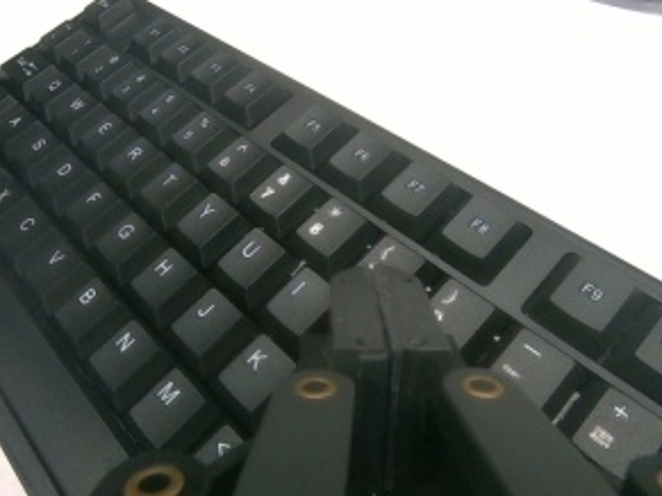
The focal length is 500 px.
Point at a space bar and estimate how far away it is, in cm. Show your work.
Location: (73, 442)
Opposite edges: (0, 385), (53, 350)
Size in the image = √((53 − 0)² + (385 − 350)²) = 64 px
True size ≈ 1.5 cm
Distance = focal length × true size / size in the image = 500 × 1.5 / 64 = 11.7 cm
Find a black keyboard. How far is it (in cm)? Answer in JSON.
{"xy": [128, 205], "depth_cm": 14.5}
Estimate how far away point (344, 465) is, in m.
0.054
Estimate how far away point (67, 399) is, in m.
0.114
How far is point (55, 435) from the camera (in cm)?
11.1
